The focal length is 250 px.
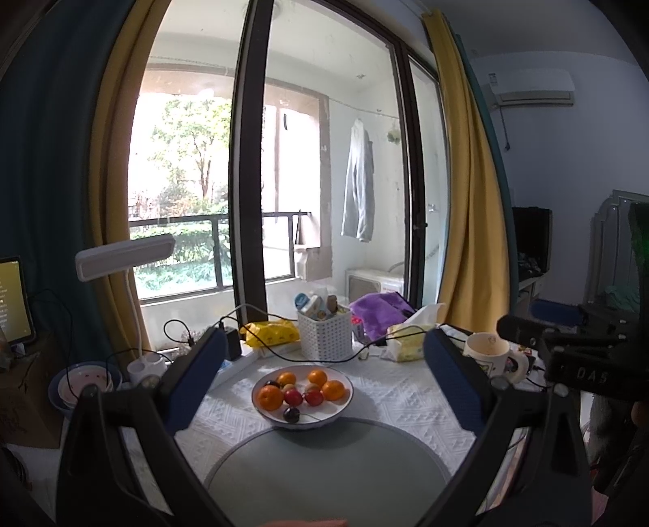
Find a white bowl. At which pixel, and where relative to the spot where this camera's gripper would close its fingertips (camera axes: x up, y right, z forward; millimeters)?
[340, 410], offset (-193, 29, 202)

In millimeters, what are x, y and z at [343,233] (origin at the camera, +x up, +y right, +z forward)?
(109, 82, 966)

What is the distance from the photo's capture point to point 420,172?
1100 millimetres

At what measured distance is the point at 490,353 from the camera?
410mm

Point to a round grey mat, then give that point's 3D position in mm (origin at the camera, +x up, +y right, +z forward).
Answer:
[324,470], at (-277, 3, 243)

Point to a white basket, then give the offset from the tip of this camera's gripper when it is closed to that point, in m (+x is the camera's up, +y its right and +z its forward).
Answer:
[324,334], offset (-0.116, 0.005, 0.371)

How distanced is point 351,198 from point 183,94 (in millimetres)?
706

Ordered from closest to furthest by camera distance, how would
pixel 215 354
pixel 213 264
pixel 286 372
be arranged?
pixel 215 354 < pixel 286 372 < pixel 213 264

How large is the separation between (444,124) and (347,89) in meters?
1.049

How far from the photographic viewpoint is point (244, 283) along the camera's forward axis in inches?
23.84

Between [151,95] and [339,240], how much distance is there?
2.693 ft

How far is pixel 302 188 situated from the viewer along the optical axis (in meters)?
0.782

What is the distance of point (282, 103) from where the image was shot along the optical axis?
65.1cm

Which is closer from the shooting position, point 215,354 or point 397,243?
point 215,354

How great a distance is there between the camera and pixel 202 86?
0.506 metres

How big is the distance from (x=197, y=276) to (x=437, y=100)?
188.8 centimetres

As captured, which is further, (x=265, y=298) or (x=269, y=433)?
(x=265, y=298)

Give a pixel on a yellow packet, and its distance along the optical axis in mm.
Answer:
[271, 332], 568 mm

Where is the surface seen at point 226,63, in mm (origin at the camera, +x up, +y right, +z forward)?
(596, -288, 526)

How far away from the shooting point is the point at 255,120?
56.5 cm

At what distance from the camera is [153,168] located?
480 millimetres
